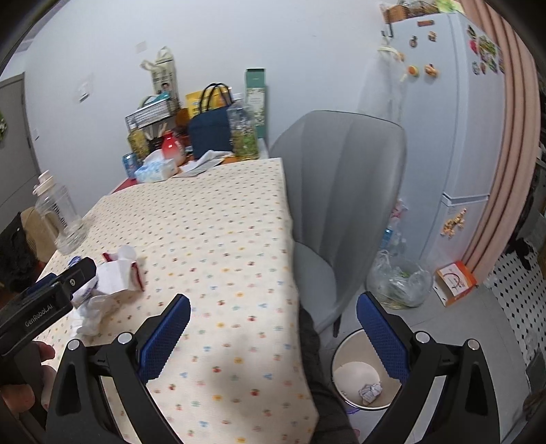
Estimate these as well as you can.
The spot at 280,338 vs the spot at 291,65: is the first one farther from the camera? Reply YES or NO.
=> NO
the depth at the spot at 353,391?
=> Relative to the camera, the spot at 353,391 sits at a depth of 490 millimetres.
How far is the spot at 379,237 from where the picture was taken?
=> The spot at 379,237 has a depth from the camera of 414 millimetres.
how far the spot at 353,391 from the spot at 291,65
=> Taking depth into account, the spot at 353,391 and the spot at 291,65 are 1397 millimetres apart.
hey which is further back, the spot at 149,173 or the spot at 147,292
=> Of the spot at 149,173 and the spot at 147,292, the more remote from the camera is the spot at 149,173.
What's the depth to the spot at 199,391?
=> The depth at the spot at 199,391 is 150 millimetres.
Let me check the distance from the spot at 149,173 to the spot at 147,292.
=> The vector from the spot at 149,173 to the spot at 147,292 has a length of 501 millimetres.
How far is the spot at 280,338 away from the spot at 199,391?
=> A string stretched from the spot at 280,338 to the spot at 199,391 would measure 106 millimetres.
